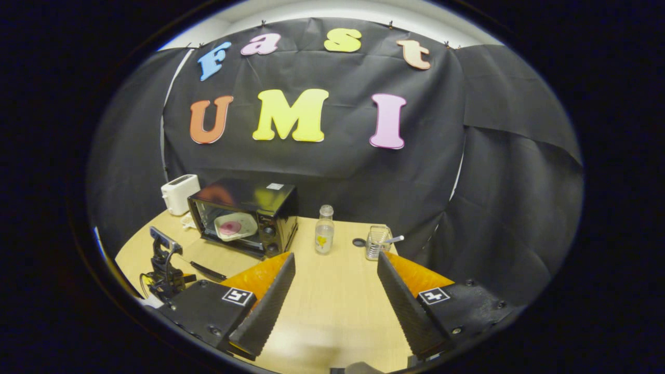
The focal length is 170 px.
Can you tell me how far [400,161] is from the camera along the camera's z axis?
2.400ft

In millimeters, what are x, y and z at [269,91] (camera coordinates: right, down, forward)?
(-308, -547, 620)

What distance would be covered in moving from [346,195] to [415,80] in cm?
77.6

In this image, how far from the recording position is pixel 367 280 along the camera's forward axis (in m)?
0.407

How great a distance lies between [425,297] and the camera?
6.1 centimetres

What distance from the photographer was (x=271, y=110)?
2.155 feet

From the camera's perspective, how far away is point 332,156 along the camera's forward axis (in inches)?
29.01

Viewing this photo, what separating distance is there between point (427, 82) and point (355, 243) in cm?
93.5

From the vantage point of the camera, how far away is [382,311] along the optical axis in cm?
29.6

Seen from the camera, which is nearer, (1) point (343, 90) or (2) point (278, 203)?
(2) point (278, 203)

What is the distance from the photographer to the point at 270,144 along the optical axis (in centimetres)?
71.6

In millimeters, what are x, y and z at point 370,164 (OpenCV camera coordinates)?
(168, -142, 743)

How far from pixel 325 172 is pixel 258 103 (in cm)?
51.7

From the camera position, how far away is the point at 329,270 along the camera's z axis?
1.444 ft

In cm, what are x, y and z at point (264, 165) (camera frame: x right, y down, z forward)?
(-33.8, -14.5, 75.0)

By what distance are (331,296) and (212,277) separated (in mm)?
337

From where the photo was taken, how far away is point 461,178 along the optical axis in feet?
2.230

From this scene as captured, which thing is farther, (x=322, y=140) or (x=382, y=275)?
(x=322, y=140)

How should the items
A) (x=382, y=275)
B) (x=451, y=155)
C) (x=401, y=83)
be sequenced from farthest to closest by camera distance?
(x=451, y=155)
(x=401, y=83)
(x=382, y=275)

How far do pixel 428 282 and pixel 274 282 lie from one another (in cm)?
10.3

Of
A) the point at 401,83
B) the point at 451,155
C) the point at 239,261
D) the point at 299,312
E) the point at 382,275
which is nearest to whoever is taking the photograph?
the point at 382,275

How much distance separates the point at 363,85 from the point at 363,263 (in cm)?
83.4

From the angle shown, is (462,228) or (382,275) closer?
(382,275)
